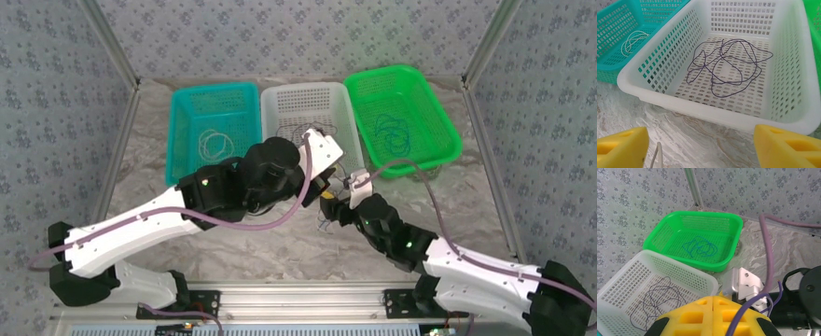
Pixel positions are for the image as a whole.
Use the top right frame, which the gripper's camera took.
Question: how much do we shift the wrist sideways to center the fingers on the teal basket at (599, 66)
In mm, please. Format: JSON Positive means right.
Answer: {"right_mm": -168}

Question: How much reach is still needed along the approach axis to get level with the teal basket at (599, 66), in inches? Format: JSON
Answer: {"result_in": 6.4}

